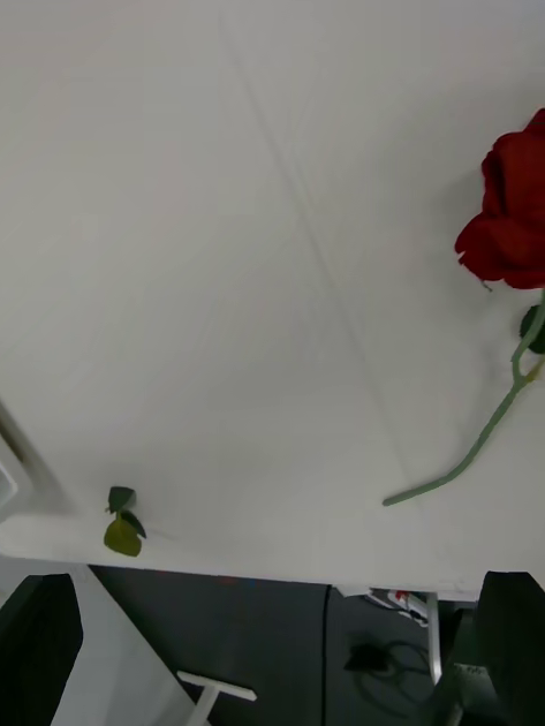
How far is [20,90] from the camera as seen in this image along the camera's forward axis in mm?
335

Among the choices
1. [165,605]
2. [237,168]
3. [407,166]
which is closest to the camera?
[407,166]

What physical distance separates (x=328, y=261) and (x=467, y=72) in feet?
0.410

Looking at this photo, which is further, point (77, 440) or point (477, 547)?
point (77, 440)

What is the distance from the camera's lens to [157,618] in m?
2.577

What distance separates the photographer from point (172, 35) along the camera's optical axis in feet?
0.890

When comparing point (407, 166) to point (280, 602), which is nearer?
point (407, 166)

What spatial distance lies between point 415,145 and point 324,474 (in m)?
0.269

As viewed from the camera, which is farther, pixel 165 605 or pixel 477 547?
pixel 165 605

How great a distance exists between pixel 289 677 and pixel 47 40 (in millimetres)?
2702

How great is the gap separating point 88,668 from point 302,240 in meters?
2.881

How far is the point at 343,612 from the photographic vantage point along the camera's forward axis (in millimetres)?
1816

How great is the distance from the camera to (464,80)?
22.6cm

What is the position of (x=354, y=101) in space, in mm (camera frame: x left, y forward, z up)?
(-45, 250, 145)

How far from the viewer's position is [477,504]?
352 mm

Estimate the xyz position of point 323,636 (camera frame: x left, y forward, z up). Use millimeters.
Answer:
(-222, 1969, -1200)

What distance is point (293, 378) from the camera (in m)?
0.364

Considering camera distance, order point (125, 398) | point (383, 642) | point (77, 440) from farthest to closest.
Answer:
point (383, 642) > point (77, 440) > point (125, 398)

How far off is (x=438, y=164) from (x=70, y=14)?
10.05 inches

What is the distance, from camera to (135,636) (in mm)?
2669

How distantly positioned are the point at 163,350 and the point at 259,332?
0.345 feet

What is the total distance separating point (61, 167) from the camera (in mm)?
355

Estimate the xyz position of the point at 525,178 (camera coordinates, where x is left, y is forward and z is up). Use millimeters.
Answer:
(-103, 183, 75)
